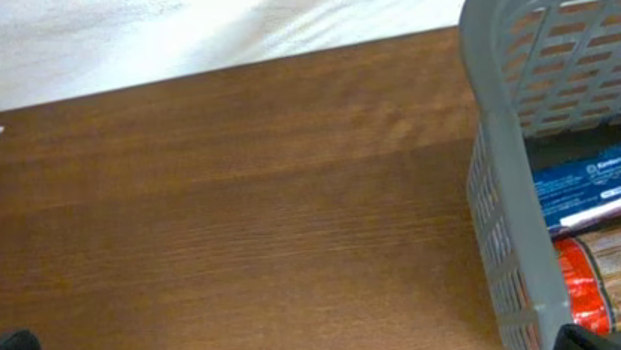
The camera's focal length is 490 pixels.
### Work out how far the surface at <426, 210> is from the camera's viewpoint.
a. 0.520 metres
b. 0.355 metres
a.

### Tell me which of the surface at <84, 231> and the surface at <501, 58> sits nearer to the lens.
a. the surface at <501, 58>
b. the surface at <84, 231>
a.

### Estimate the distance that separates the surface at <501, 58> and the surface at <329, 297>.
a. 0.638 metres
b. 0.152 metres
c. 0.312 metres
c.

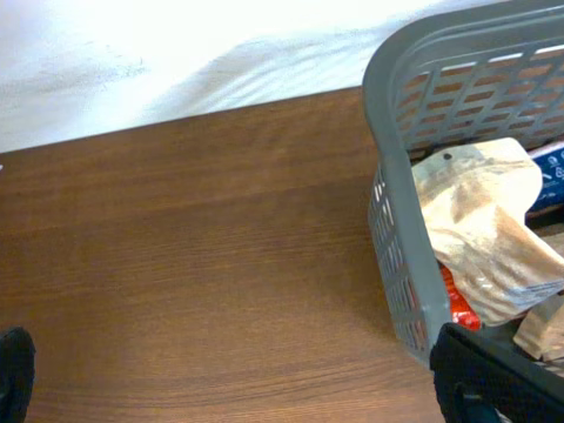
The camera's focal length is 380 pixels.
### Work out how far the white wall at <105, 60> is from the camera's viewpoint.
a. 2.094 metres
b. 0.975 metres
c. 0.454 metres
d. 0.211 metres
c.

### Tell me which of the surface at <119, 268> and the surface at <556, 324> sits nearer to the lens.
a. the surface at <556, 324>
b. the surface at <119, 268>
a.

### Estimate the distance that separates the surface at <119, 268> and the white wall at <105, 60>.
a. 0.280 metres
b. 0.511 metres
c. 0.153 metres
a.

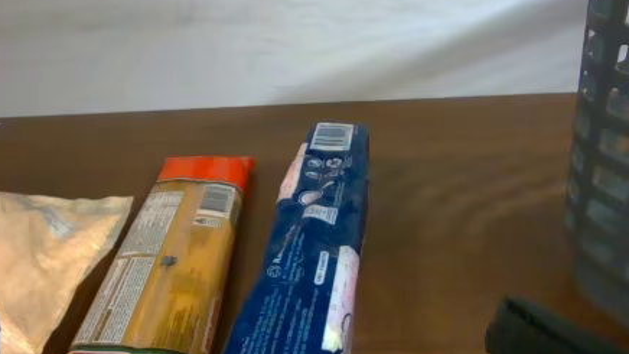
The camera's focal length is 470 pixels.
### Work out how far the surface at <322, 44> is from the camera's viewpoint.
a. 0.378 metres
b. 0.585 metres
b.

### Tell me which of the blue packet at <296, 279> and the surface at <71, 57> sits nearer to the lens.
a. the surface at <71, 57>
b. the blue packet at <296, 279>
b.

### Estimate the distance that separates the surface at <46, 292> and the blue packet at <296, 279>.
a. 0.187 metres
b. 0.335 metres
c. 0.599 metres
a.

